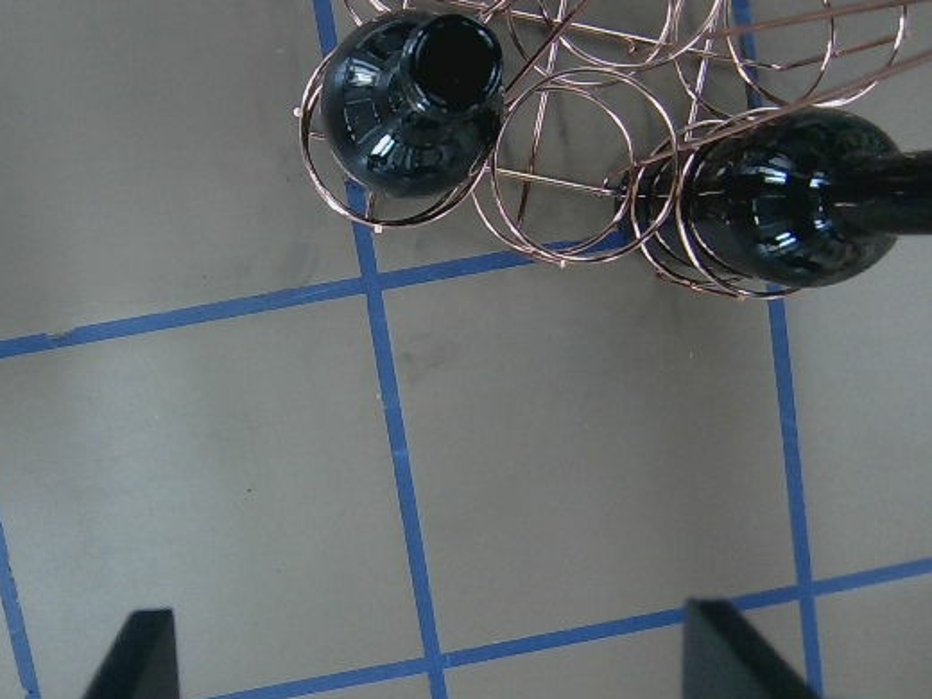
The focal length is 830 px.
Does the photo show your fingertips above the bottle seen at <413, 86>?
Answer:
no
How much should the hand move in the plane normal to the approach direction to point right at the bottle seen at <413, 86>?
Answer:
right 0.2 centimetres; up 11.2 centimetres
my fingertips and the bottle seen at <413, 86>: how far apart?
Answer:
about 13.7 centimetres
